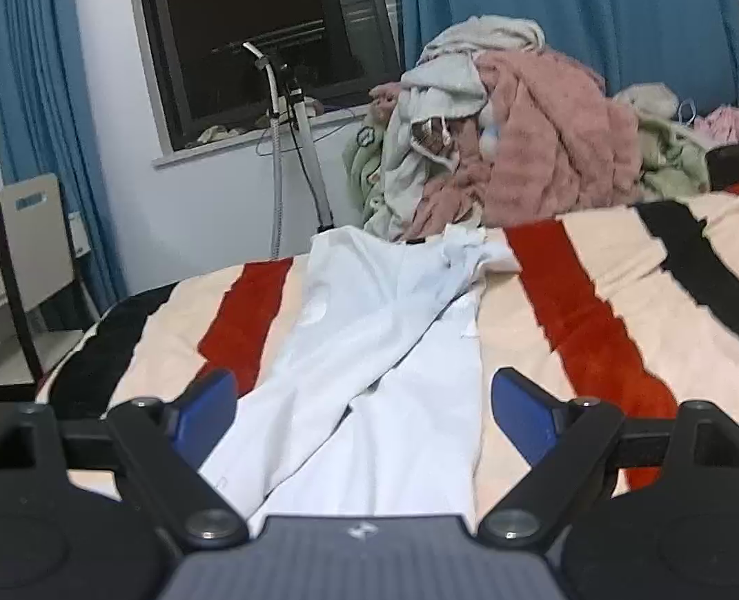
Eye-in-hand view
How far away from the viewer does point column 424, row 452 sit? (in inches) Close to 14.2 in.
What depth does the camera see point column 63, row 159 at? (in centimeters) Its depth is about 170.0 cm.
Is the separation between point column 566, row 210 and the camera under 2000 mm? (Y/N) Y
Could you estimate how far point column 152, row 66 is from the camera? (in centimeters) Point column 152, row 66 sits about 171.2 cm away.
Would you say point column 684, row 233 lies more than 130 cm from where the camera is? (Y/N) N
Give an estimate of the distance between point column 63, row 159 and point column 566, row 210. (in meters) Best guess: 1.804 m.
